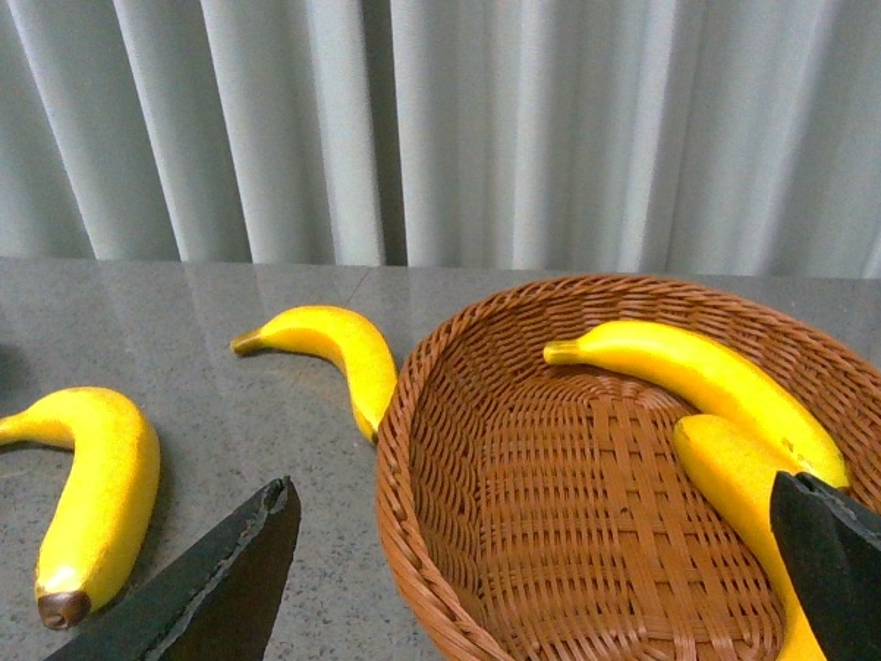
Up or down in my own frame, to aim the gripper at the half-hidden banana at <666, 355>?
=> down
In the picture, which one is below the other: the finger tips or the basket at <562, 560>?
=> the basket at <562, 560>
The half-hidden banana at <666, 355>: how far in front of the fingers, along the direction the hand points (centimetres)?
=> approx. 25.0 centimetres
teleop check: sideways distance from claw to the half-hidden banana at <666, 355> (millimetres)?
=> right: 117 millimetres
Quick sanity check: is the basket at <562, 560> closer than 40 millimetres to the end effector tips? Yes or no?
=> yes
